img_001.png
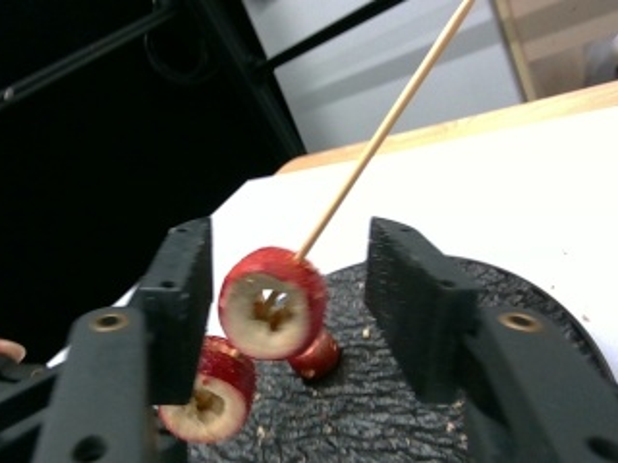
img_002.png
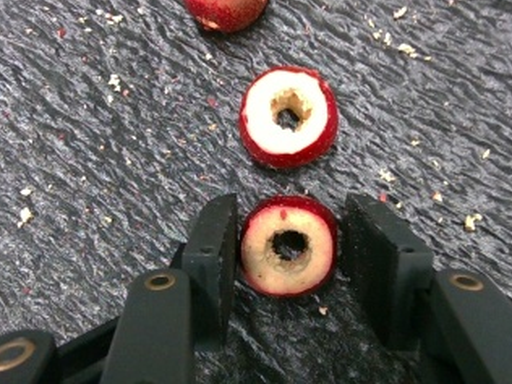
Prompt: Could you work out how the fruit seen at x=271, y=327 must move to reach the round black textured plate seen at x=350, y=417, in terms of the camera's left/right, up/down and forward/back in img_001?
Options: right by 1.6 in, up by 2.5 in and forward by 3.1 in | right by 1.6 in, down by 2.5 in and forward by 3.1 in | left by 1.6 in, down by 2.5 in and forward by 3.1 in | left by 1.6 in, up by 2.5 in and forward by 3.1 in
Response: right by 1.6 in, down by 2.5 in and forward by 3.1 in

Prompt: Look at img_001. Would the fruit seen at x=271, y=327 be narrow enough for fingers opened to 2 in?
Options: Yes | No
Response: Yes

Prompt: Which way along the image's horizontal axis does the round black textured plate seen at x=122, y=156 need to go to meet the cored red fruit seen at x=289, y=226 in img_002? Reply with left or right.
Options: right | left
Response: right

